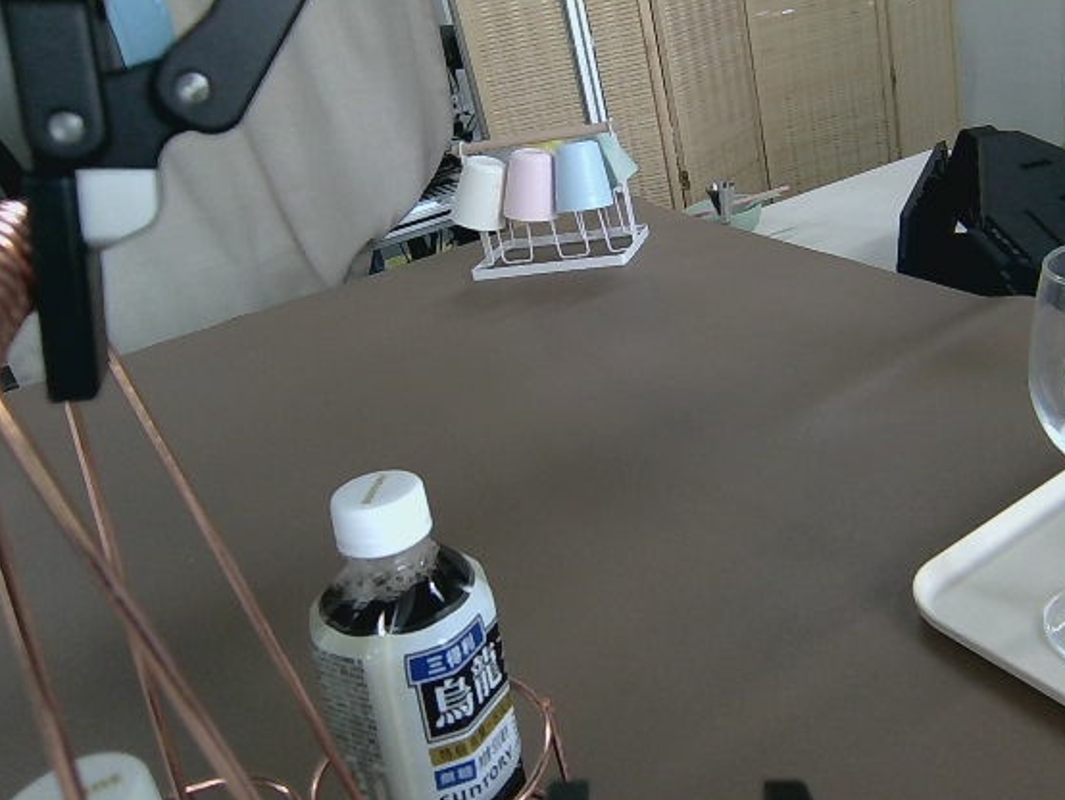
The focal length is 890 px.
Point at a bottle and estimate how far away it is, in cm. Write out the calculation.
Position in the image: (408, 652)
Opposite edges: (316, 662), (496, 628)
Size in the image = √((496 - 316)² + (662 - 628)²) = 183 px
True size ≈ 5.9 cm
Depth = focal length × true size / size in the image = 890 × 5.9 / 183 = 28.7 cm
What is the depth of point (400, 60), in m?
1.898
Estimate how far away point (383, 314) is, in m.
1.182
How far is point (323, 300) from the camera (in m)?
1.304
